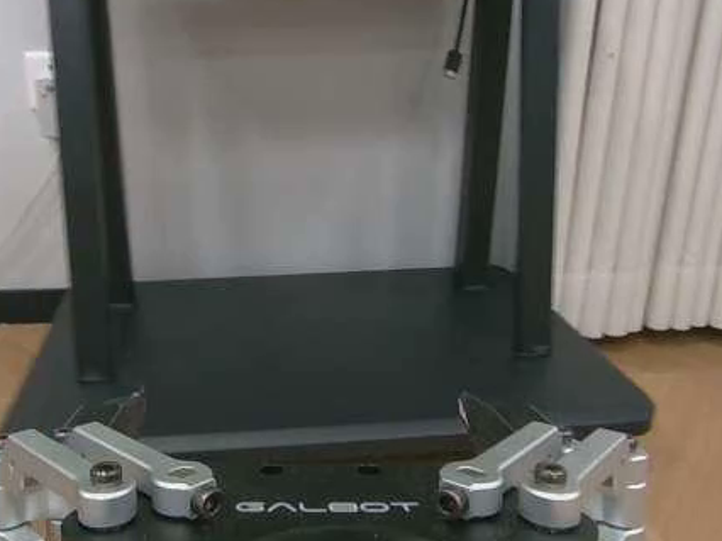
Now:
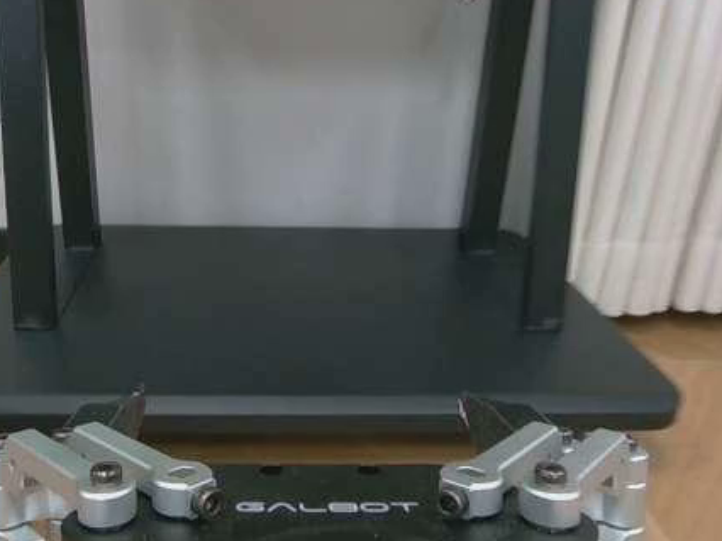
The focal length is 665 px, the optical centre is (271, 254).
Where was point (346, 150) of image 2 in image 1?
[349, 203]
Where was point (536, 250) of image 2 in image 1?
[523, 282]
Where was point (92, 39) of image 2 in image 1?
[120, 119]
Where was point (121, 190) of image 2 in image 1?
[152, 249]
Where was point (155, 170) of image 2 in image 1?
[179, 230]
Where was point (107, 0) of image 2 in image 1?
[133, 85]
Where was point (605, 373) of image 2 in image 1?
[590, 390]
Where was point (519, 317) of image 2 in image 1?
[513, 346]
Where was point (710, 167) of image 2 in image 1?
[668, 204]
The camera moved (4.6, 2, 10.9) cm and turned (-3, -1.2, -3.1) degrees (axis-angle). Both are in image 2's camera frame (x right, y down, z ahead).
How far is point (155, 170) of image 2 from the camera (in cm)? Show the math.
Match in image 1: (179, 230)
Lens distortion: small
Corrected for the turn = (179, 230) rotated by (3, 1.2, 3.1) degrees = (195, 191)
Disparity in x = 195 - 155 = 40 px
Pixels from centre = 195 - 271 = -76 px
Depth = (focal length * move right - pixels from centre * move ahead) / disparity = (665 * 4.6 - (-76) * 10.9) / 40 = (3059 - (-828.4)) / 40 = 3887.4 / 40 = 97.2 cm
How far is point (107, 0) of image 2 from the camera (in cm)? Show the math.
Match in image 1: (133, 85)
Lens distortion: small
Corrected for the turn = (133, 85) rotated by (3, 1.2, 3.1) degrees = (156, 41)
Disparity in x = 156 - 107 = 49 px
Pixels from centre = 156 - 271 = -115 px
Depth = (focal length * move right - pixels from centre * move ahead) / disparity = (665 * 4.6 - (-115) * 10.9) / 49 = (3059 - (-1253.5)) / 49 = 4312.5 / 49 = 88.0 cm
